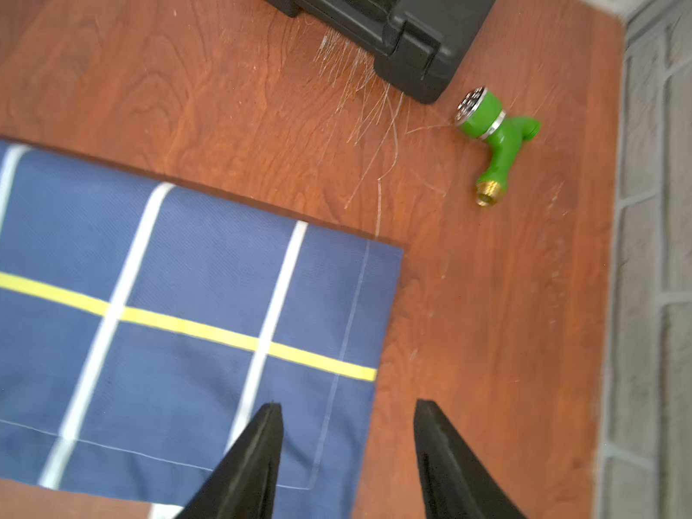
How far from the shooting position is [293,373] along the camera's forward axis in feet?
0.756

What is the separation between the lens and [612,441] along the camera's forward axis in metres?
0.293

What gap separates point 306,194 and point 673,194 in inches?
15.81

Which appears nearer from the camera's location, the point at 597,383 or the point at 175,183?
the point at 175,183

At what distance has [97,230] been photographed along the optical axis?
228 mm

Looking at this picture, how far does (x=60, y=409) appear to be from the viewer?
203 mm

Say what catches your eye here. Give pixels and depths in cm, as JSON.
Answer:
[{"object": "green hose nozzle", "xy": [494, 135], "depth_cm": 28.4}]

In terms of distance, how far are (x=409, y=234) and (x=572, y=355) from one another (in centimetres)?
19.6

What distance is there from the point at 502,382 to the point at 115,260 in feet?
1.096

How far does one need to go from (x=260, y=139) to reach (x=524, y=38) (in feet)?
1.118

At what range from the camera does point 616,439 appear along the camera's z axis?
0.290 m

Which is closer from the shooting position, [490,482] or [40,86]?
[490,482]

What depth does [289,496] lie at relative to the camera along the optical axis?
0.217 metres

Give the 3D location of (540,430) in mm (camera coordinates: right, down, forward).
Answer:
(175, 143, 258)

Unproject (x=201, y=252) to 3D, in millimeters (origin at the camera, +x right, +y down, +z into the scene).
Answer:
(-115, -5, 236)

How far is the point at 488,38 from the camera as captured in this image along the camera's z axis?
33.5 centimetres

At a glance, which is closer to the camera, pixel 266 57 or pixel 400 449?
pixel 400 449

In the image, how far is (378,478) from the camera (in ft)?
0.751
